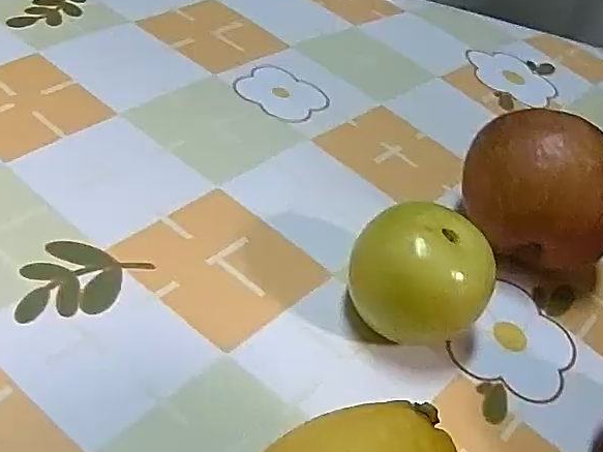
hey, quick one: which side does the green apple at pixel column 420, row 266 need to scoot toward to be centred horizontally in the picture? -> left
Does the green apple at pixel column 420, row 266 have a width larger than 20 mm? -> yes
